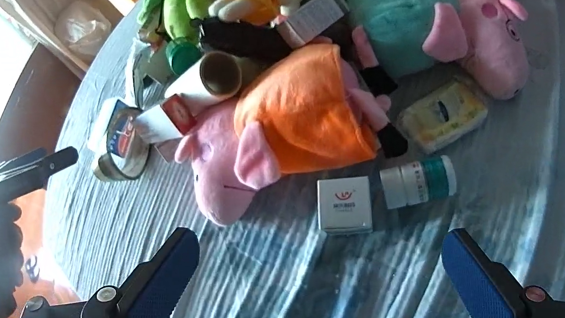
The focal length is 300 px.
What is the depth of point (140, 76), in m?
0.369
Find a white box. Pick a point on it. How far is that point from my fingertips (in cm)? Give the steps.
Where the fingertips would meet: pixel (322, 225), depth ≈ 12.9 cm
White box: pixel (343, 198), depth ≈ 20.2 cm
Forward = object depth - fingertip depth = 20.2 - 12.9 = 7.3 cm
Right of the fingertips ≈ 1.5 cm
Down from the fingertips ≈ 0.1 cm
Distance = √(forward² + right² + down²) = √(7.3² + 1.5² + 0.1²) = 7.5 cm
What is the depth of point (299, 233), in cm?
26.1
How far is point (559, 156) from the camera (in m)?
0.212
